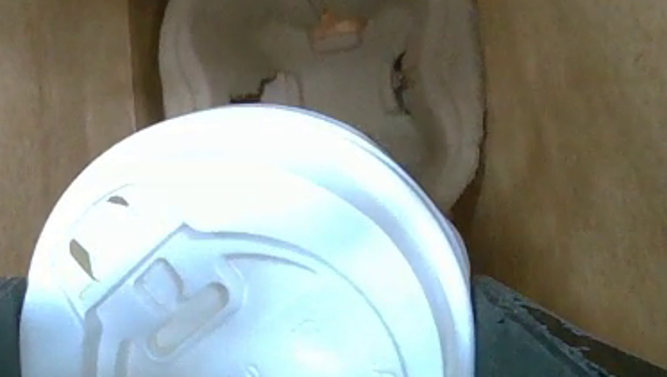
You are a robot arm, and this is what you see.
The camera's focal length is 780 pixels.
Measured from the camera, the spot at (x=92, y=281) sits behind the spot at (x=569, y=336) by 2.1 centimetres.
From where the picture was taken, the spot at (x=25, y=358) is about 13.5 centimetres away.
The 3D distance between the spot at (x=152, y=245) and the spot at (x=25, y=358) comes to 3.2 centimetres.
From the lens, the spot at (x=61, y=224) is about 13.4 centimetres away.
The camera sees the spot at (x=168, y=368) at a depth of 13.7 centimetres.
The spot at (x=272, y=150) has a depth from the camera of 13.2 centimetres.
